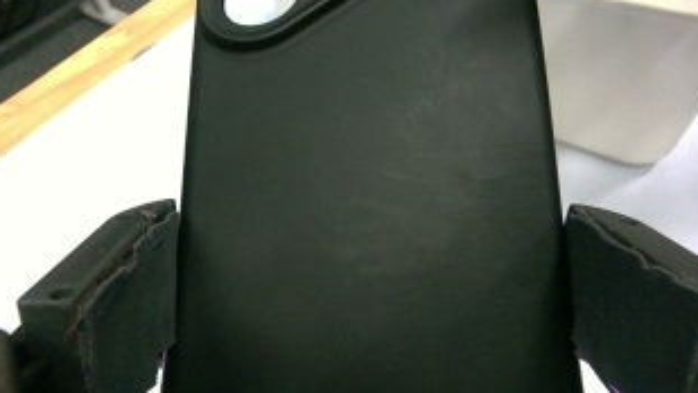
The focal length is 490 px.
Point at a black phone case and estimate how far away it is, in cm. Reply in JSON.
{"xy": [371, 360], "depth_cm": 7.9}
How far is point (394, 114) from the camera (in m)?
0.093
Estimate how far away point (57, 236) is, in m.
0.296
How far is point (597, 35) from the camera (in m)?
0.223
